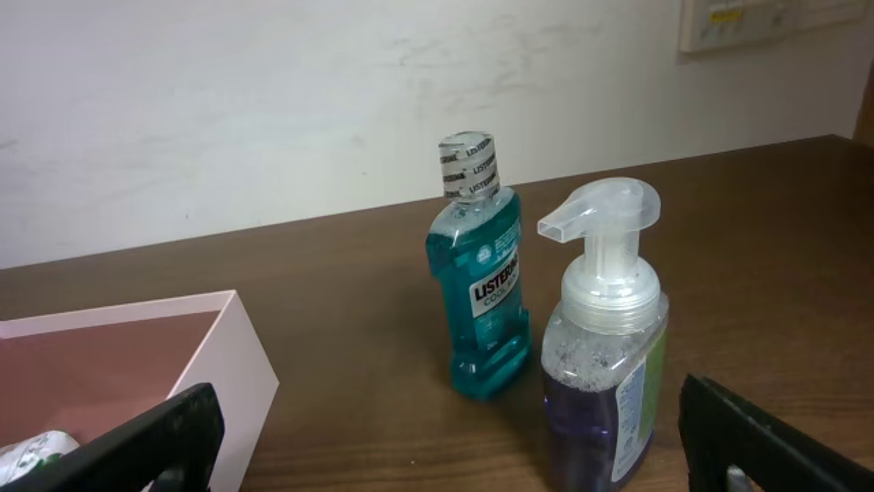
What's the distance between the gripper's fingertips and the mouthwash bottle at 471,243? Roughly 16.2 centimetres.
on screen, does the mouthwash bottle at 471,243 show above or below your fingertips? Above.
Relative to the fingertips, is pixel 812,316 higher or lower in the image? Higher.
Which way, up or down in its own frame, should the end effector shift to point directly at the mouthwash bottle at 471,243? Down.
